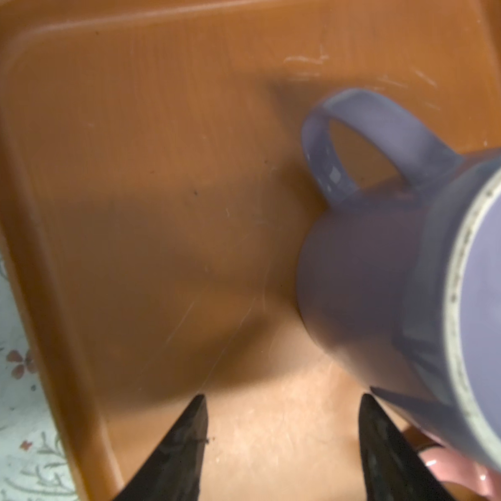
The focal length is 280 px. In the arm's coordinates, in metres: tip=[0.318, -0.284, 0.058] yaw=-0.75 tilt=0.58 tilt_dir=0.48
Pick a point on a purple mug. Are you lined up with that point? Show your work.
Purple mug: at (488, 304)
Going straight down, the gripper lands at: (262, 372)
Offset right in the picture ~ 0.038 m
Offset up in the picture ~ 0.037 m
Picture right, in the arm's axes = (cos(yaw), sin(yaw)) = (cos(-0.75), sin(-0.75)) = (0.732, -0.682)
Picture up, in the arm's axes = (-sin(yaw), cos(yaw)) = (0.682, 0.732)
Move = offset right * picture right + offset up * picture up = 0.038 * (0.732, -0.682) + 0.037 * (0.682, 0.732) = (0.053, 0.001) m
New position = tip + move = (0.318, -0.284) + (0.053, 0.001) = (0.371, -0.283) m
Length of the move = sqrt(0.053**2 + 0.001**2) = 0.053 m
Lined up (within 0.02 m)? 0.053 >= 0.02, so no
